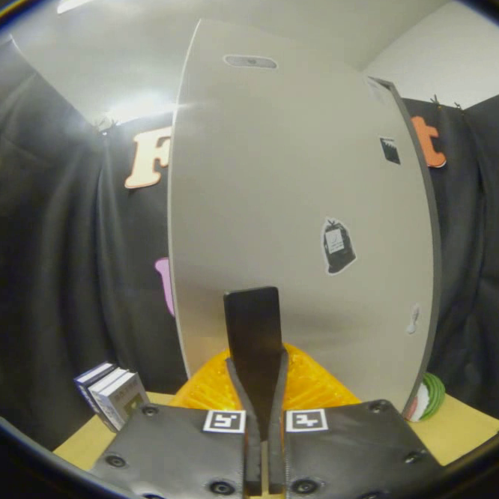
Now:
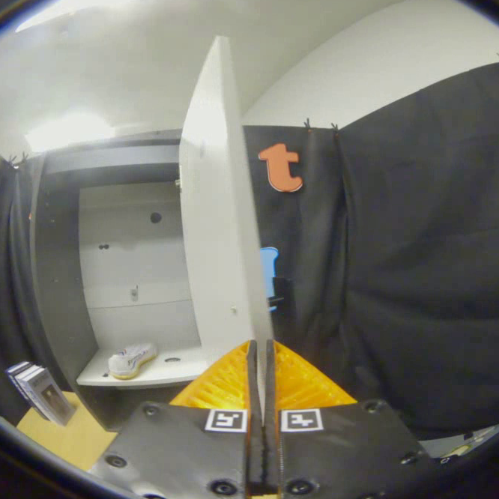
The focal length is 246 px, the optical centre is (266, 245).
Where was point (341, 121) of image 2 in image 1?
[464, 102]
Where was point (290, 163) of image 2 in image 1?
[431, 138]
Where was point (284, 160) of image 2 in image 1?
[425, 134]
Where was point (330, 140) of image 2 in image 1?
[459, 119]
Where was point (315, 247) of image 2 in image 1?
[461, 230]
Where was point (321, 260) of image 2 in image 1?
[465, 245]
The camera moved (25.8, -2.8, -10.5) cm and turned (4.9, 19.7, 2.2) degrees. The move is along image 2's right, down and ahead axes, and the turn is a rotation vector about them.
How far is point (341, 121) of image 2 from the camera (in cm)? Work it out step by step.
Same point in image 1: (464, 102)
Lens distortion: too large to triangulate
Depth ≈ 121.0 cm
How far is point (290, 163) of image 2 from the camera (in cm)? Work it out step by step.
Same point in image 1: (431, 138)
Lens distortion: too large to triangulate
Depth ≈ 110.4 cm
